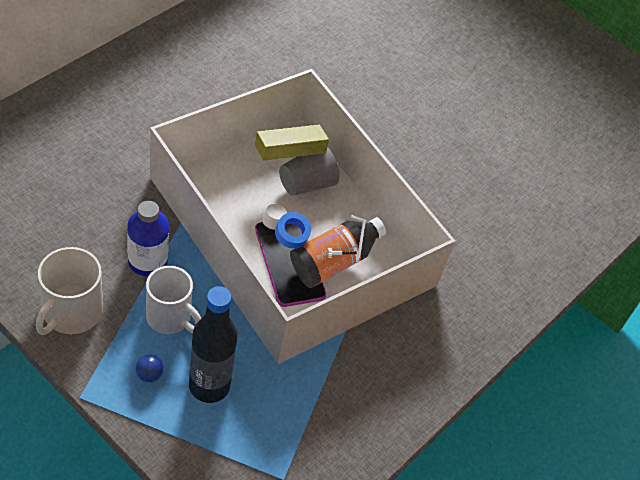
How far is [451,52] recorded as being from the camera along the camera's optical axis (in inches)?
80.04

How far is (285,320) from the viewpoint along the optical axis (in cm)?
148.2

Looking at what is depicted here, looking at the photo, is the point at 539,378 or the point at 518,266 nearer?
the point at 518,266

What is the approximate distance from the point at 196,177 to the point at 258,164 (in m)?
0.109

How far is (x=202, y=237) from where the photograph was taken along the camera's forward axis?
1.644 m

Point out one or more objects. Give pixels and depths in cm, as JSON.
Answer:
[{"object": "cap", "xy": [273, 215], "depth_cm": 168.7}]

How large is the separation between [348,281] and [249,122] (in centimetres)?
32.7

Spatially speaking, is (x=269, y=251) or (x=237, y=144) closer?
(x=269, y=251)

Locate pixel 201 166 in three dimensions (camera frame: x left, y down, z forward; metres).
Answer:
(0.197, -0.122, 1.775)

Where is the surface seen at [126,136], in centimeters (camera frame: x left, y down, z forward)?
(32.6, -17.4, 179.9)

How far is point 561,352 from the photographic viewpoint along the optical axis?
2.538 m

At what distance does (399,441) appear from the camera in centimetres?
153.0

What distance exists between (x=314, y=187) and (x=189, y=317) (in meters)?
0.310

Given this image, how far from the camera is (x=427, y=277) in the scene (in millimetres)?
1651

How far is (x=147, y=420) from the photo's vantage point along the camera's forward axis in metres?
1.493

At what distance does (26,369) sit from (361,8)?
1053mm

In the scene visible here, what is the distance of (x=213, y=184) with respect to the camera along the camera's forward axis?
1756mm

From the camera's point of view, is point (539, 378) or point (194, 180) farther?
point (539, 378)
